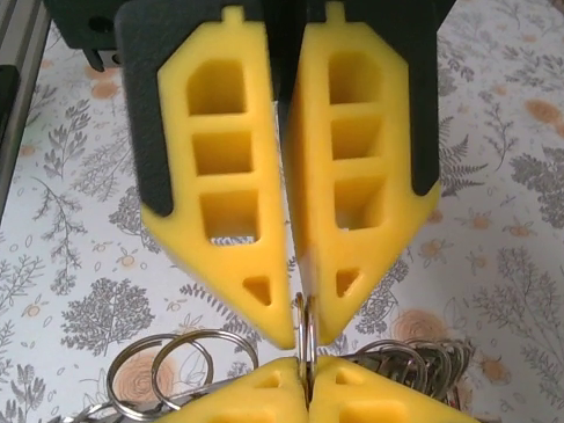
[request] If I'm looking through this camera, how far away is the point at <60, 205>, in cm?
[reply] approximately 38.9 centimeters
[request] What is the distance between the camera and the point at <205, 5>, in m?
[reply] approximately 0.084 meters
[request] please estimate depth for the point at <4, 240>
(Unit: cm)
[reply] approximately 36.6 centimeters
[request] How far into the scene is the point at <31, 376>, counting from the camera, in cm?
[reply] approximately 30.2 centimeters
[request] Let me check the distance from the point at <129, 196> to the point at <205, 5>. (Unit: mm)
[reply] approximately 337 millimeters
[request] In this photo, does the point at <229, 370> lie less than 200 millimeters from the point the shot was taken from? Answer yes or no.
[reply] no
